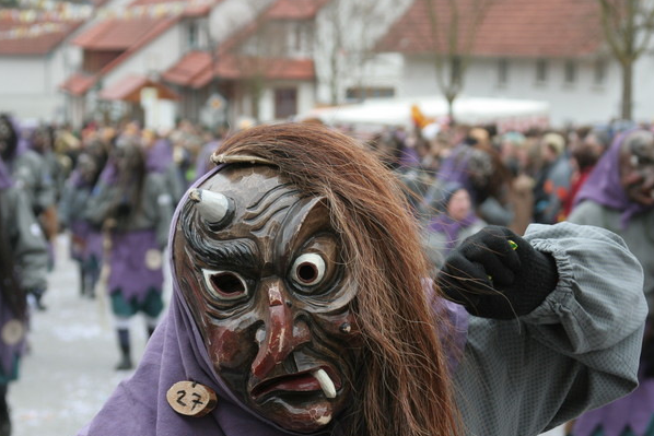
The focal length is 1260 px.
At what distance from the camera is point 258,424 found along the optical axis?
2012 mm

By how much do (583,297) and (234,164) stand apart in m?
0.66

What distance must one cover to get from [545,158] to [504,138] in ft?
11.8

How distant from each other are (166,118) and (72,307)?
31491 millimetres

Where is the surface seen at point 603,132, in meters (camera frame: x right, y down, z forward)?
(3.00, -0.92, 13.85)

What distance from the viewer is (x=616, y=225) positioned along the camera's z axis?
520 centimetres

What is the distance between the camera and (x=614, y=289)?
2283 mm

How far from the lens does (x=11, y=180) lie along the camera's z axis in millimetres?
7587

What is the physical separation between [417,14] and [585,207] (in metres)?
30.2

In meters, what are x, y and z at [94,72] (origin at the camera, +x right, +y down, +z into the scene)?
(-9.78, -6.12, 53.23)

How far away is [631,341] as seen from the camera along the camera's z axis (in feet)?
7.59

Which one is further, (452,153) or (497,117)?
(497,117)

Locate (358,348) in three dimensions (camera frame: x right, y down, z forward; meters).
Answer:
(0.05, 0.20, 1.91)

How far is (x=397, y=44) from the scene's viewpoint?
1400 inches

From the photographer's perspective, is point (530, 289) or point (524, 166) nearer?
point (530, 289)

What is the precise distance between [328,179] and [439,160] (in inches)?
461

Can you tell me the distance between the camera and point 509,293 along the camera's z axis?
2149 mm

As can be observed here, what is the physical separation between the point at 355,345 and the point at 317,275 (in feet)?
0.40

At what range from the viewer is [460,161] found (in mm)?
8959

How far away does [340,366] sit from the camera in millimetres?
1907

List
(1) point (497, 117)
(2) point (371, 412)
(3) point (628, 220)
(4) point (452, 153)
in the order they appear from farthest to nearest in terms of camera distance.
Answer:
(1) point (497, 117)
(4) point (452, 153)
(3) point (628, 220)
(2) point (371, 412)

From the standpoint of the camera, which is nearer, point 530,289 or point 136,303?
point 530,289

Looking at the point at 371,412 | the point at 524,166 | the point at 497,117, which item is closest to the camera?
the point at 371,412
